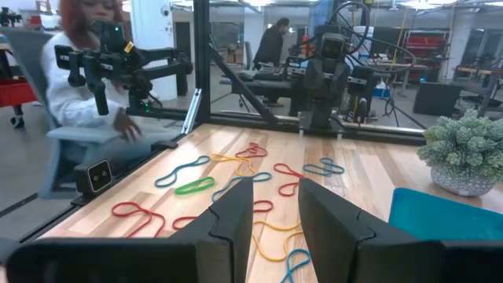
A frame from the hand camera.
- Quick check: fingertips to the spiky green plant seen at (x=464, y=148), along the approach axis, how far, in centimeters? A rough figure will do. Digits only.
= 29
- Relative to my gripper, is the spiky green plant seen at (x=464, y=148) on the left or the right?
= right
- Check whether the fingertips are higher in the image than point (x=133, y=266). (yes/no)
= Yes.
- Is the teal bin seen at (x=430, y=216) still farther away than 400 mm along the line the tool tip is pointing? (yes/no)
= No.
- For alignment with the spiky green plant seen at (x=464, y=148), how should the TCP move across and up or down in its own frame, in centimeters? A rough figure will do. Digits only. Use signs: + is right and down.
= (33, 10)
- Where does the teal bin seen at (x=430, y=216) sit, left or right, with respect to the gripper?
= right
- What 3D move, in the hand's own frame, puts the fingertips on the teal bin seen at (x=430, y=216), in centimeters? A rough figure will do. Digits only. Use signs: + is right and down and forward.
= (24, 16, 20)
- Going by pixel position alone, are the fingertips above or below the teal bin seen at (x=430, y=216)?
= Above.
